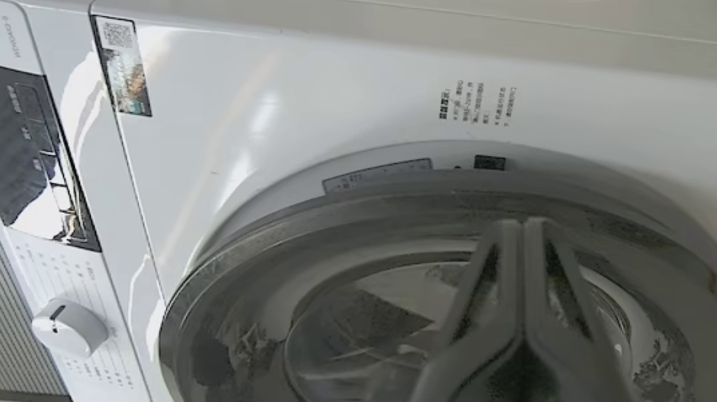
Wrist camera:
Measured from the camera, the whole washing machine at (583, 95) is 38.2 centimeters away.
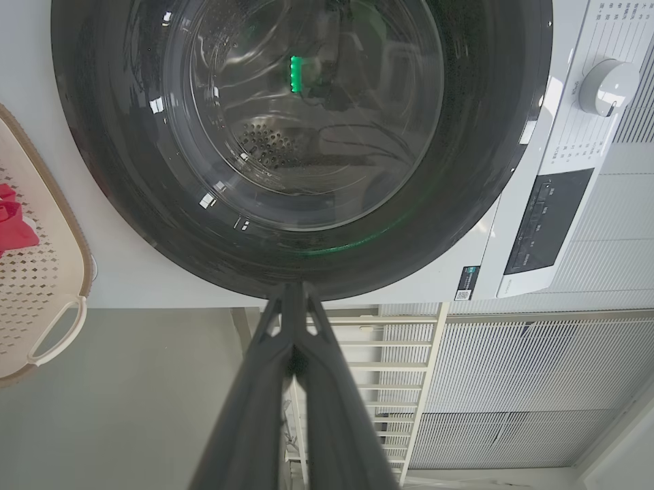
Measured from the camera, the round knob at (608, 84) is 43.2 centimeters away.
